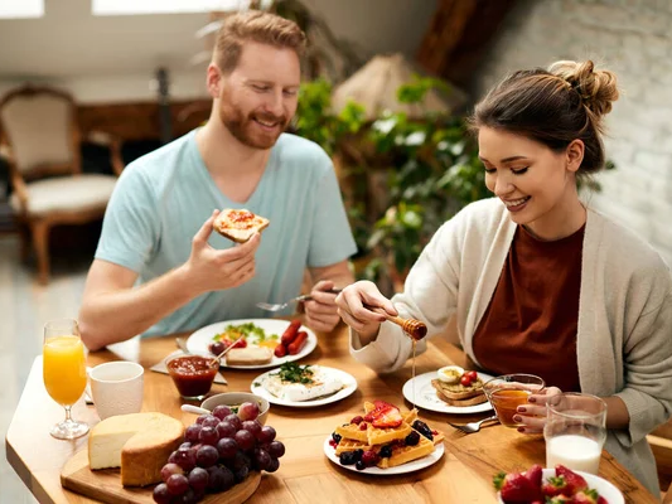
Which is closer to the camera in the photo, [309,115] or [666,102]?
[666,102]

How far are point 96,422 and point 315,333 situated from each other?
2.22 ft

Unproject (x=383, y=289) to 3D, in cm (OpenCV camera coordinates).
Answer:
(23, 18, 458)

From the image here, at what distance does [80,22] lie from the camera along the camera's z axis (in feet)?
18.9

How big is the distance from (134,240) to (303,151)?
57 cm

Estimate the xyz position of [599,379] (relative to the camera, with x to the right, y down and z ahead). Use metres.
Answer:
(0.59, 0.29, 2.15)

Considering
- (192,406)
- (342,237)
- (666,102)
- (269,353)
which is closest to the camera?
(192,406)

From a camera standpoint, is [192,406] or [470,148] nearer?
[192,406]

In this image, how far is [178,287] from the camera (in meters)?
2.33

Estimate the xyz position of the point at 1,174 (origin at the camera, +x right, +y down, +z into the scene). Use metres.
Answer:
(-2.22, -0.52, 6.38)

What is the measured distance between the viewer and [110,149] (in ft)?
21.1

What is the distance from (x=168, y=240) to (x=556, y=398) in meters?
1.24

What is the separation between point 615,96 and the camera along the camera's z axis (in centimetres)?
216

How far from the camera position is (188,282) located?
2.31 m

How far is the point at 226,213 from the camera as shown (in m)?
2.38

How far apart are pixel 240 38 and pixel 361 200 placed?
2.57 meters

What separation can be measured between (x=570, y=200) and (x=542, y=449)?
0.59m

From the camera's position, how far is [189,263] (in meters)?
2.30

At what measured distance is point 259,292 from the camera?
107 inches

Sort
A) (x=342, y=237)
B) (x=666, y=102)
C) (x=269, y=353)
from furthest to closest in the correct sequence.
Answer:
1. (x=666, y=102)
2. (x=342, y=237)
3. (x=269, y=353)

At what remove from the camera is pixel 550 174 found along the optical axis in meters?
2.08

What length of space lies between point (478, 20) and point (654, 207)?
1839 millimetres

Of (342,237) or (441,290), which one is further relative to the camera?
(342,237)
